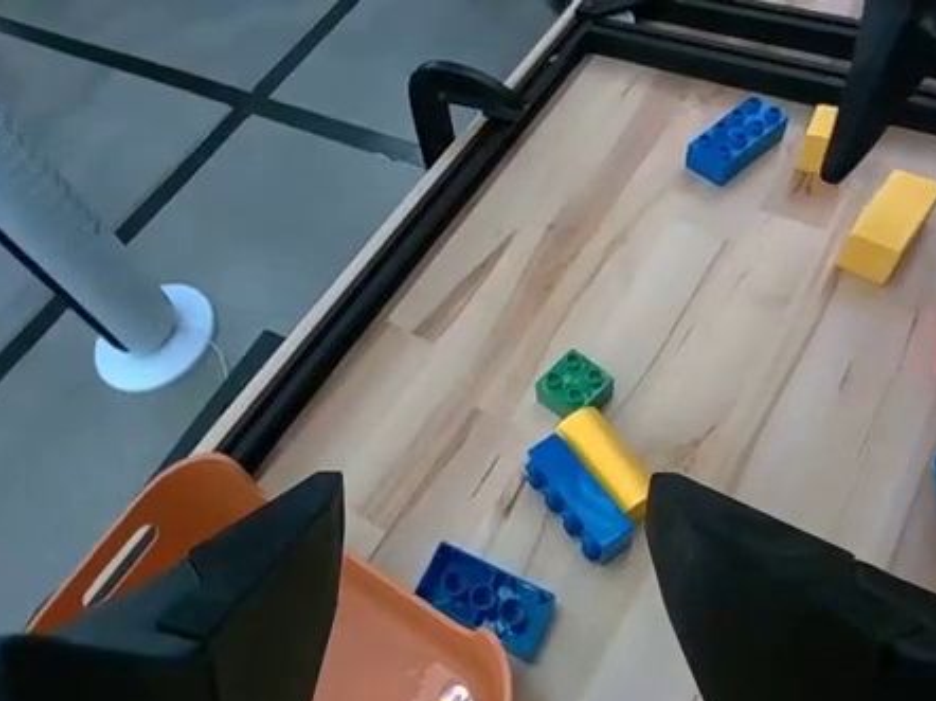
Input: The gripper's maximum opening is 50 mm. Is the green block @ x=574, y=384 narrow enough to go between the fingers?
Output: yes
Input: Relative to the green block @ x=574, y=384, tell me if the orange container @ x=405, y=659 is right or left in the image.
Output: left
Input: Picture-wise, does getting the green block @ x=574, y=384 to the orange container @ x=405, y=659 require moving it down or up?
Output: down
Input: i want the green block @ x=574, y=384 where the blue block @ x=477, y=594 is. how far left/right, up/down and forward/back in camera terms?
Output: 58 mm to the left / 105 mm down / 47 mm back
